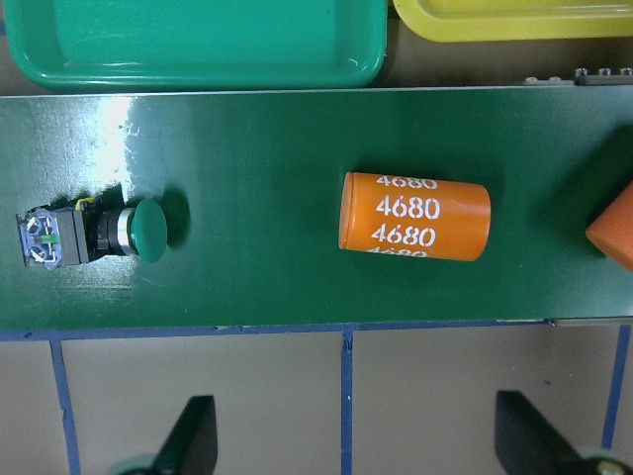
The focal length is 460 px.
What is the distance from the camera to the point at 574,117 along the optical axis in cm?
27.8

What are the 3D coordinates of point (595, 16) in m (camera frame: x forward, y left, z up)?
(0.301, -0.183, 0.146)

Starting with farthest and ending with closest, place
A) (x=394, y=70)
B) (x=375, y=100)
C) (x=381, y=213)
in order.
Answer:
(x=394, y=70) > (x=375, y=100) > (x=381, y=213)

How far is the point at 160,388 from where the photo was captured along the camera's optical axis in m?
0.397

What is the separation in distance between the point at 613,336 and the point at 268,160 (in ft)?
1.089

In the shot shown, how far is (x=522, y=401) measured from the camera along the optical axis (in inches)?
5.31

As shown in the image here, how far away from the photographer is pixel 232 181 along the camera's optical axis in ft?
0.935

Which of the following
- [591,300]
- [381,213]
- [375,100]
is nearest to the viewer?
[381,213]

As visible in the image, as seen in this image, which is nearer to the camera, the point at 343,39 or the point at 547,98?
the point at 547,98

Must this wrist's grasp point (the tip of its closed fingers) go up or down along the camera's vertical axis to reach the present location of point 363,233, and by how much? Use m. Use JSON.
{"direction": "up", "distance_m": 0.060}

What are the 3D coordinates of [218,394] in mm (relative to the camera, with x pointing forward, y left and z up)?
(399, 87, -136)

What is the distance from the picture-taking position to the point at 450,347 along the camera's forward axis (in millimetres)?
391

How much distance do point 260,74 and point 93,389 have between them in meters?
0.299

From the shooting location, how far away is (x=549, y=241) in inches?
11.74

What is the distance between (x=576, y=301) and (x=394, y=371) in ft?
0.515

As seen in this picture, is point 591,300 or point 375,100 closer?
point 375,100

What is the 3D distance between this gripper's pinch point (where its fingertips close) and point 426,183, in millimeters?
143

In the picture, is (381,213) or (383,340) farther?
(383,340)

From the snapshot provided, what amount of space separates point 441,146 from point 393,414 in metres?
0.246

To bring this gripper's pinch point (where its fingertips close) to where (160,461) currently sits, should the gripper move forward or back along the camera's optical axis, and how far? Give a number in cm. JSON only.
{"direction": "back", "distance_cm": 5.0}

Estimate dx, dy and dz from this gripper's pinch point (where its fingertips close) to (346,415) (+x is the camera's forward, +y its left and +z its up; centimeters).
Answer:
(24.5, -1.3, -9.9)

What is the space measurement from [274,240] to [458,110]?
13.8 cm

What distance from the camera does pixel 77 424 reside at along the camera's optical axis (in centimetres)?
40.5

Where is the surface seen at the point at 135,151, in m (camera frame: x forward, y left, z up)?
(0.280, 0.112, 0.052)

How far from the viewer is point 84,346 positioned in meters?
0.386

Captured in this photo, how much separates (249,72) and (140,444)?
332mm

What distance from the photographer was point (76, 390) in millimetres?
397
